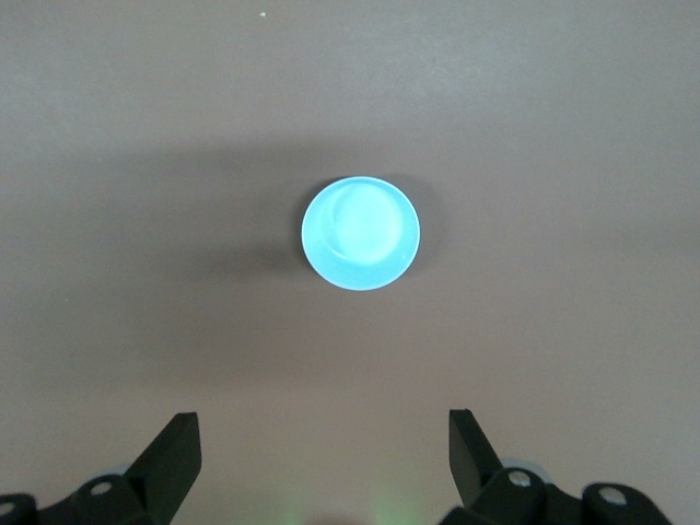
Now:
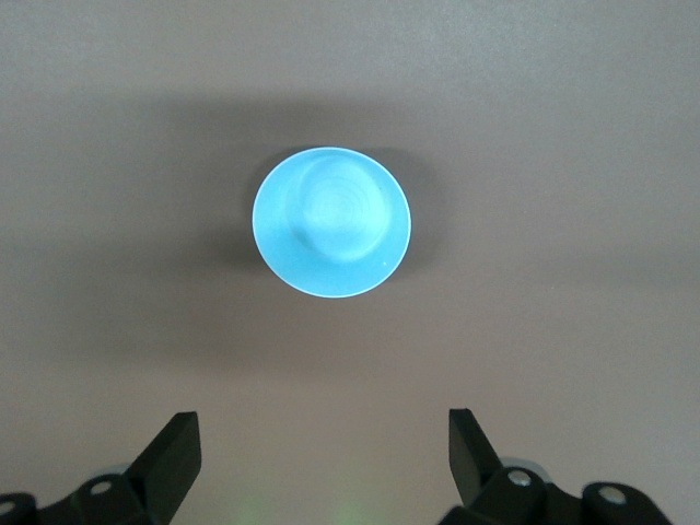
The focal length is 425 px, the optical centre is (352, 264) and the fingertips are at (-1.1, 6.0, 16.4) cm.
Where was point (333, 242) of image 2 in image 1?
[359, 248]
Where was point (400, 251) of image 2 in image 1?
[413, 249]
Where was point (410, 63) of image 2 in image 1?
[406, 107]
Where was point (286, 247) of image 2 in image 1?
[324, 256]
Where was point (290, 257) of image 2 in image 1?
[327, 263]
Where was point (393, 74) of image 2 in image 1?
[393, 116]
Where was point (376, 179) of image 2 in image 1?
[389, 198]
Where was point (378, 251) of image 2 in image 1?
[395, 252]
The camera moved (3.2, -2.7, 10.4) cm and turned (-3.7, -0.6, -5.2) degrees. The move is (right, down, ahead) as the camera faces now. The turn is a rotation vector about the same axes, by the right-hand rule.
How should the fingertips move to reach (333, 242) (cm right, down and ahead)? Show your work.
Match in image 1: (359, 248)
Lens distortion: small
Without the rotation = (359, 248) rotated by (3.7, 0.6, 5.2) degrees = (366, 221)
Parallax in x = 366 − 333 = 33 px
Pixels from centre = 366 − 352 = 14 px
Depth = (focal length × move right − pixels from centre × move ahead) ÷ parallax = (425 × 3.2 − 14 × 10.4) ÷ 33 = (1360 − 145.6) ÷ 33 = 1214.4 ÷ 33 = 36.8 cm
Right of the camera = (x − centre x) × depth ÷ focal length = (333 − 352) × 36.8 ÷ 425 = -1.6 cm
Down from the camera = (y − centre y) × depth ÷ focal length = (242 − 264) × 36.8 ÷ 425 = -1.9 cm
From the fingertips = (right, down, depth) − fingertips = (-1.6, -1.9, 36.8) − (-1.1, 6.0, 16.4) = (-0.5, -7.9, 20.4) cm
Between the fingers? no
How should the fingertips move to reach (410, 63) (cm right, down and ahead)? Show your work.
Match in image 1: (406, 107)
Lens distortion: small
Without the rotation = (406, 107) rotated by (3.7, 0.6, 5.2) degrees = (428, 81)
Parallax in x = 428 − 410 = 18 px
Pixels from centre = 428 − 352 = 76 px
Depth = (focal length × move right − pixels from centre × move ahead) ÷ parallax = (425 × 3.2 − 76 × 10.4) ÷ 18 = (1360 − 790.4) ÷ 18 = 569.6 ÷ 18 = 31.6 cm
Right of the camera = (x − centre x) × depth ÷ focal length = (410 − 352) × 31.6 ÷ 425 = 4.3 cm
Down from the camera = (y − centre y) × depth ÷ focal length = (63 − 264) × 31.6 ÷ 425 = -14.9 cm
From the fingertips = (right, down, depth) − fingertips = (4.3, -14.9, 31.6) − (-1.1, 6.0, 16.4) = (5.4, -20.9, 15.2) cm
Between the fingers? no
